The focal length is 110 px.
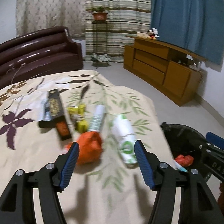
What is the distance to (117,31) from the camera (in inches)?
75.26

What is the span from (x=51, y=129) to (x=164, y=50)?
1.46m

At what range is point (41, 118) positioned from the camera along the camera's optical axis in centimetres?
17.8

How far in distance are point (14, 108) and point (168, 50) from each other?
4.851ft

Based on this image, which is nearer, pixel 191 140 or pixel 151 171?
pixel 151 171

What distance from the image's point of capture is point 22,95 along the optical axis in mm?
268

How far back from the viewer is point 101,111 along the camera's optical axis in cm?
21.6

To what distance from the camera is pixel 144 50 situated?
143.7 centimetres

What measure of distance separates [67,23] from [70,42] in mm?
598

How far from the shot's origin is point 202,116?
116.7 centimetres

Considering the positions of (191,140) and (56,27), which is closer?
(191,140)

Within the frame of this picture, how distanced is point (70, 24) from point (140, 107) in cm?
267.9

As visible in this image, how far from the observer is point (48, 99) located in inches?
6.97

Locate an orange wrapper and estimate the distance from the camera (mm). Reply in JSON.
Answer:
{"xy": [89, 149], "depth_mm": 135}

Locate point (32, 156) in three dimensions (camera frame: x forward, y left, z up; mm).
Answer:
(145, 133, -74)

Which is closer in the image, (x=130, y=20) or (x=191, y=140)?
(x=191, y=140)

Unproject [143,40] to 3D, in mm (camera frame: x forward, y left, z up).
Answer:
(1366, -472, 1046)

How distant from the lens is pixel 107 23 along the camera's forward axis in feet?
5.80
